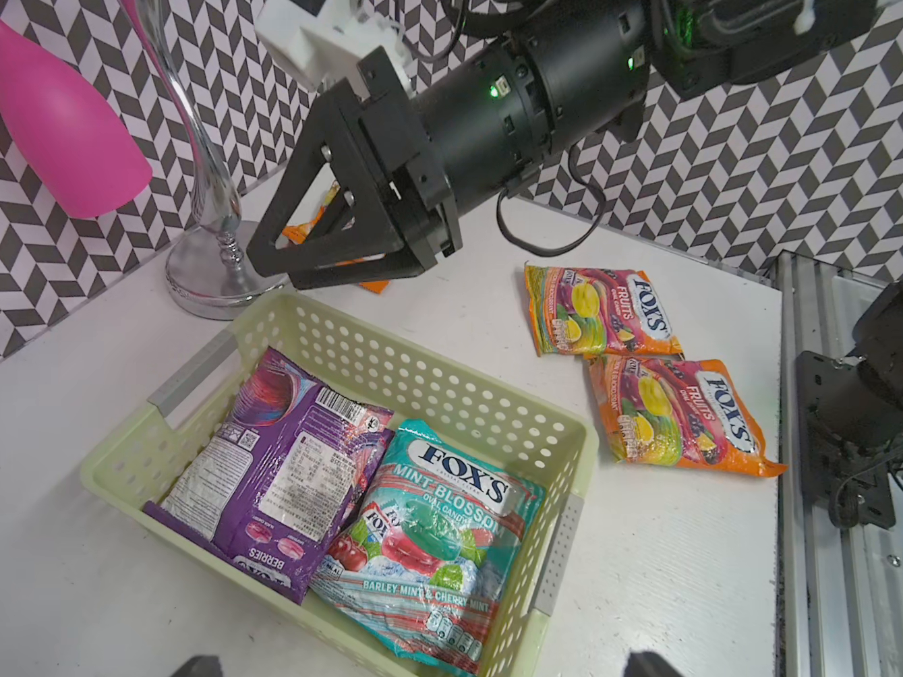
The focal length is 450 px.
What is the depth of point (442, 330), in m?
0.499
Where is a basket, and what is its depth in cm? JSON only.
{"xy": [491, 419], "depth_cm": 37.5}
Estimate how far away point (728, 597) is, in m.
0.350
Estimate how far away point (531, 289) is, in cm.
53.3
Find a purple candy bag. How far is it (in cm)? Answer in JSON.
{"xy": [261, 501], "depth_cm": 32.8}
